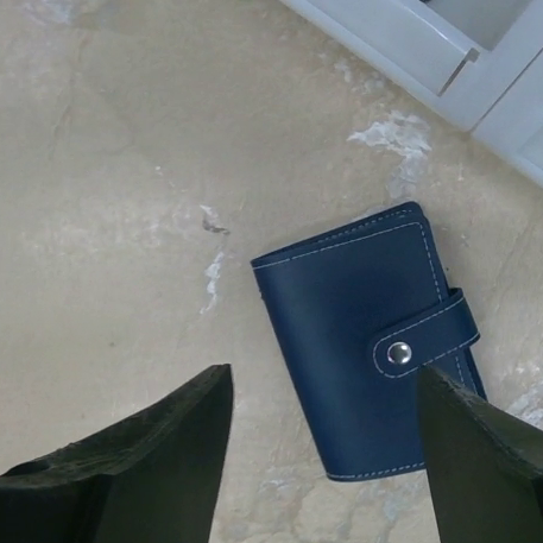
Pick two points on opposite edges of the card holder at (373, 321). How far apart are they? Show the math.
Real size ≈ 8.0 cm
Edges: (292, 379), (471, 314)
Apparent size = √((471 - 292)² + (379 - 314)²) = 190 px
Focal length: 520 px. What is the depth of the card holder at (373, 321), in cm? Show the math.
Distance from the camera = focal length · real size / apparent size = 520 · 8.0 / 190 = 21.9 cm
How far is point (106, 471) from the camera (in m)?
0.070
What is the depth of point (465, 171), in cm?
21.3
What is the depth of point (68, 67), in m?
0.224
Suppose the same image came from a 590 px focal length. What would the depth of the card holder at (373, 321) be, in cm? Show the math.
Distance from the camera = focal length · real size / apparent size = 590 · 8.0 / 190 = 24.8 cm
